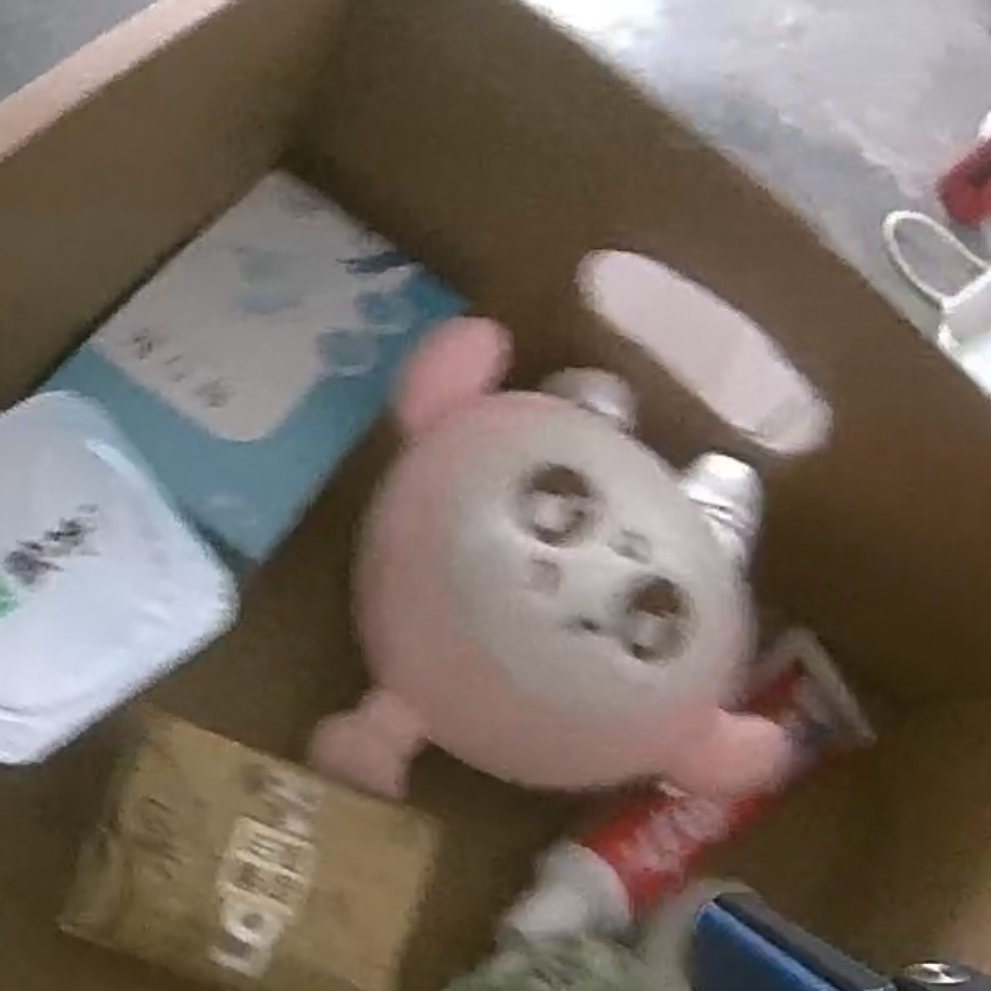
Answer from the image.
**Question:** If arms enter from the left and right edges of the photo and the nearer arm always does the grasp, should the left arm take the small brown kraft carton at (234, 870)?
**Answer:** yes

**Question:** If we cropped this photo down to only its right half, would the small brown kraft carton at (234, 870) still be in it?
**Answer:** no

